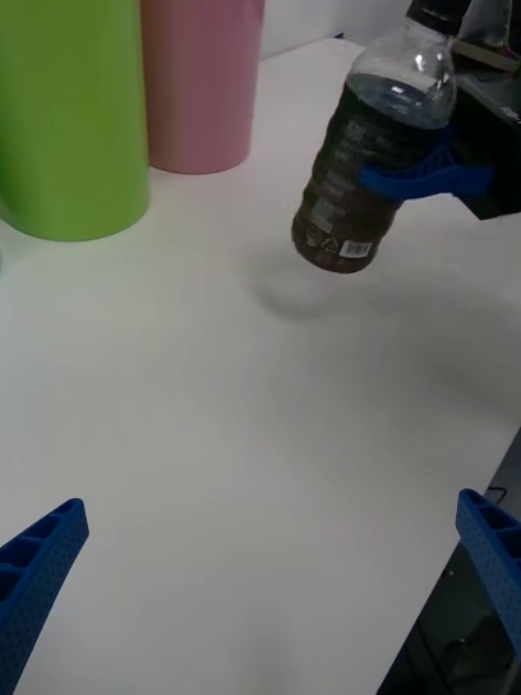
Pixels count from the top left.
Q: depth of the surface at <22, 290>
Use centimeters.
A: 43.0
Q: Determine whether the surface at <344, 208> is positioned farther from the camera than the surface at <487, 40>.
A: no
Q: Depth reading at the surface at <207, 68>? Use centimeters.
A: 49.8
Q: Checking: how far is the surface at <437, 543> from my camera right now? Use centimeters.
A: 29.2
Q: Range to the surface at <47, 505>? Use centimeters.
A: 30.6
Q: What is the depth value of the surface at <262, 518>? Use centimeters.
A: 30.4
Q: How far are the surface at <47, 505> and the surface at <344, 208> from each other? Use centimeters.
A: 26.7
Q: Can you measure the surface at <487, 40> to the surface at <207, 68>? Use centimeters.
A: 129.5
